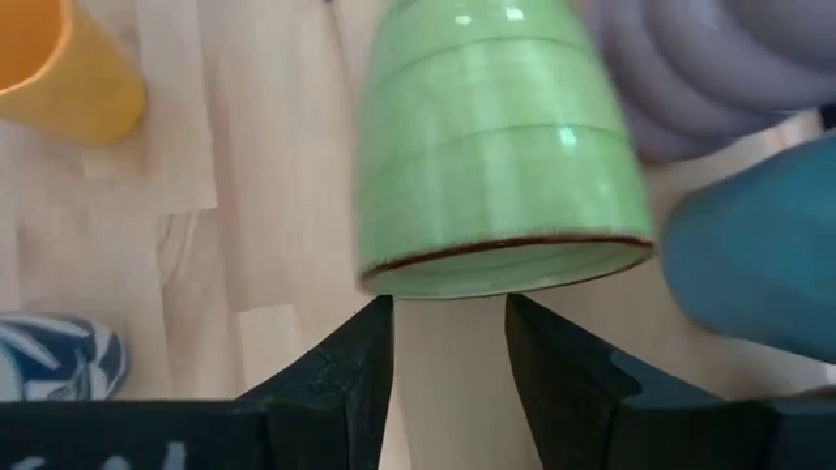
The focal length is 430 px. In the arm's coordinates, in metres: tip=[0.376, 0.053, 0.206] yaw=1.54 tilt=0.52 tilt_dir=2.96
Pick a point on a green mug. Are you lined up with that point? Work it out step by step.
Green mug: pixel (503, 210)
Going straight down, the gripper lands at: (425, 308)
Error right in the picture ≈ 0.008 m
Error up in the picture ≈ 0.022 m
Picture right, in the arm's axes = (cos(yaw), sin(yaw)) = (cos(1.54), sin(1.54)) = (0.031, 1.000)
Picture up, in the arm's axes = (-sin(yaw), cos(yaw)) = (-1.000, 0.031)
Move = error right · picture right + error up · picture up = 0.008 · (0.031, 1.000) + 0.022 · (-1.000, 0.031) = (-0.022, 0.009) m
Goal = tip + move = (0.376, 0.053) + (-0.022, 0.009) = (0.354, 0.062) m
Length of the move = √((-0.022)² + 0.009²) = 0.024 m
Lined up (within 0.02 m)? 0.024 ≥ 0.02, so no
